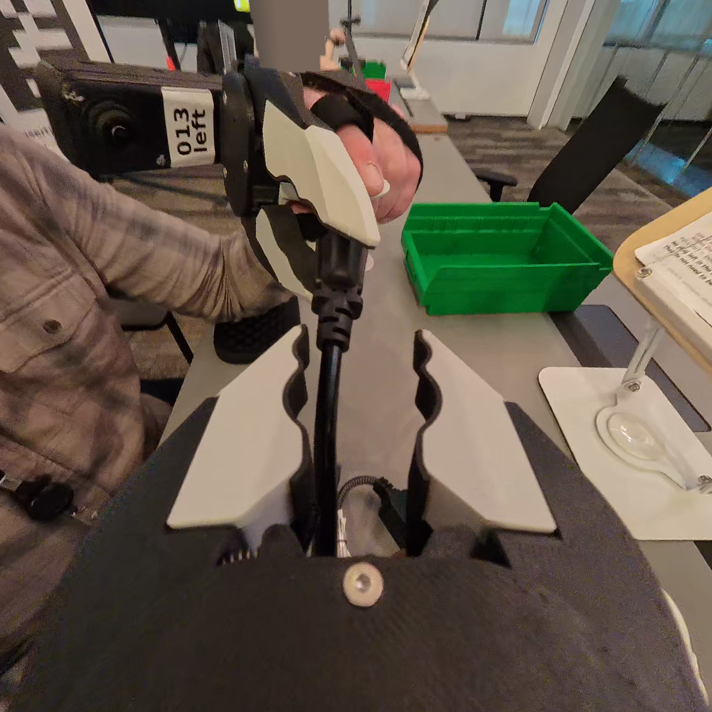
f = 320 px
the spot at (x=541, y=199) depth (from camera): 125.1 centimeters
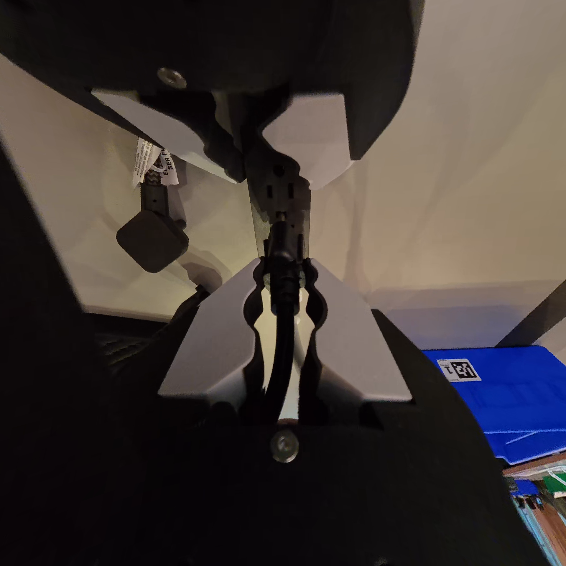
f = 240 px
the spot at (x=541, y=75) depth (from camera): 12.7 centimeters
